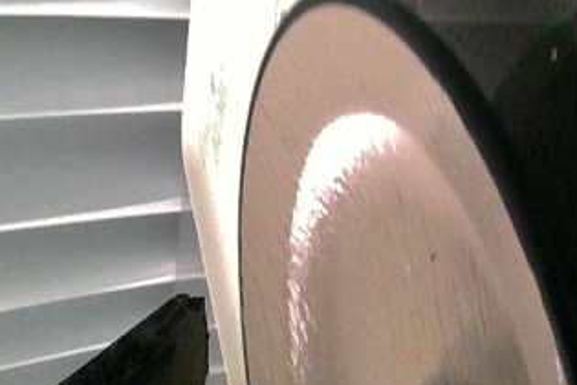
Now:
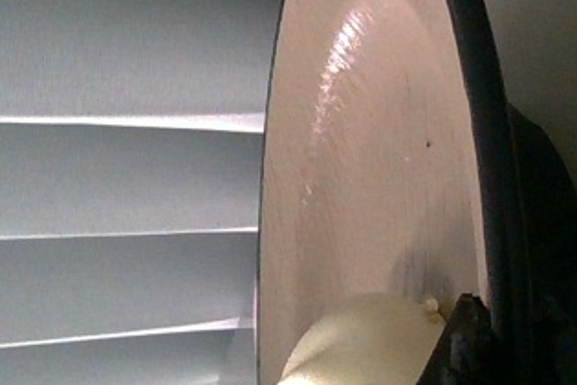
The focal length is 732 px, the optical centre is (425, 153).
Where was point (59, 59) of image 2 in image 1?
out of view
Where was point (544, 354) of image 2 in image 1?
on the gripper
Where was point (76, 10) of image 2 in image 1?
out of view
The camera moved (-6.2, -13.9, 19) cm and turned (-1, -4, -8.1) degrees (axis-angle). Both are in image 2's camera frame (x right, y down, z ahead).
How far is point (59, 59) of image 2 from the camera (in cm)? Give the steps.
Match in image 1: out of view, so can't triangulate
Depth ≈ 34.5 cm
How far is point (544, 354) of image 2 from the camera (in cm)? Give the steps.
Match in image 1: it moves with the camera, so can't triangulate
Depth ≈ 8.2 cm
